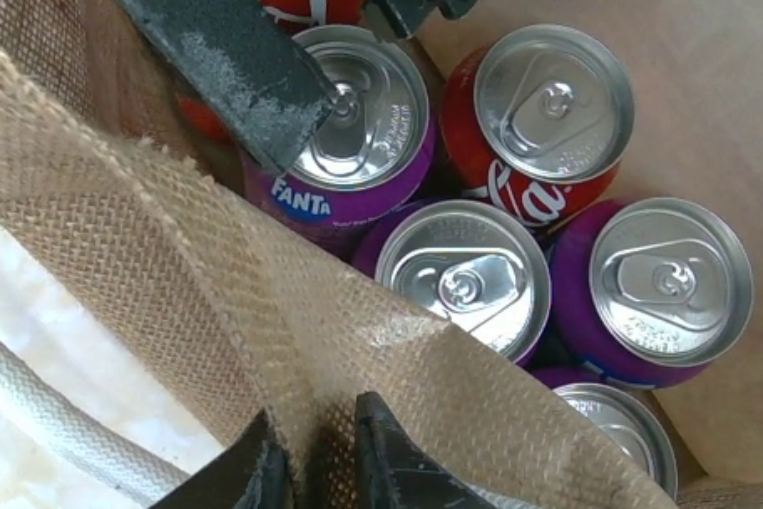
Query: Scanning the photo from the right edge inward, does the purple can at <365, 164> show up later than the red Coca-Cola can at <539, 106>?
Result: yes
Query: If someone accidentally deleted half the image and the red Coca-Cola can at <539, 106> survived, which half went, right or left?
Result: left
